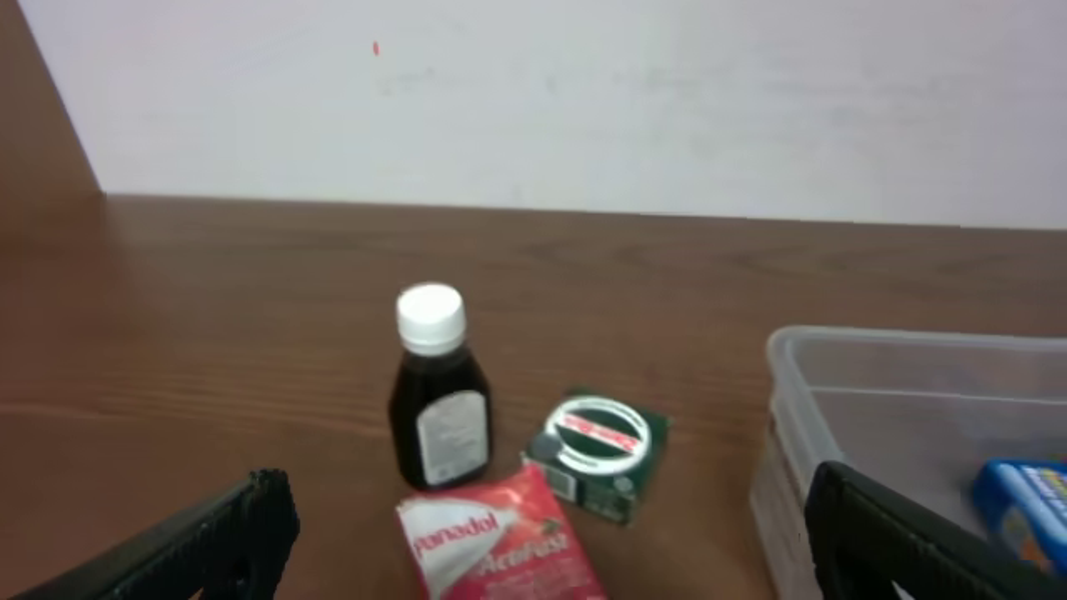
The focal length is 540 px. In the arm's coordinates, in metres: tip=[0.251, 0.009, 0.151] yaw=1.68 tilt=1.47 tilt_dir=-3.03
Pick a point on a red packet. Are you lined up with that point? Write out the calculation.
Red packet: at (502, 545)
Where the gripper would land if lowered vertically: below the picture
Gap right in the picture ≈ -0.010 m
Gap up in the picture ≈ 0.075 m
Picture right, in the arm's axes = (cos(yaw), sin(yaw)) = (cos(1.68), sin(1.68)) = (-0.109, 0.994)
Picture up, in the arm's axes = (-sin(yaw), cos(yaw)) = (-0.994, -0.109)
Move = gap right · picture right + gap up · picture up = -0.010 · (-0.109, 0.994) + 0.075 · (-0.994, -0.109) = (-0.073, -0.018) m
Goal = tip + move = (0.251, 0.009) + (-0.073, -0.018) = (0.178, -0.009) m
Length of the move = √((-0.073)² + (-0.018)²) = 0.075 m
Lined up (within 0.02 m)? 0.075 ≥ 0.02, so no
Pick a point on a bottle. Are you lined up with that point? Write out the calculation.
Bottle: at (437, 409)
Where the gripper would land if lowered vertically: below the picture
Gap right in the picture ≈ -0.044 m
Gap up in the picture ≈ 0.128 m
Picture right, in the arm's axes = (cos(yaw), sin(yaw)) = (cos(1.68), sin(1.68)) = (-0.109, 0.994)
Picture up, in the arm's axes = (-sin(yaw), cos(yaw)) = (-0.994, -0.109)
Move = gap right · picture right + gap up · picture up = -0.044 · (-0.109, 0.994) + 0.128 · (-0.994, -0.109) = (-0.122, -0.058) m
Goal = tip + move = (0.251, 0.009) + (-0.122, -0.058) = (0.129, -0.049) m
Length of the move = √((-0.122)² + (-0.058)²) = 0.135 m
Lined up (within 0.02 m)? 0.135 ≥ 0.02, so no
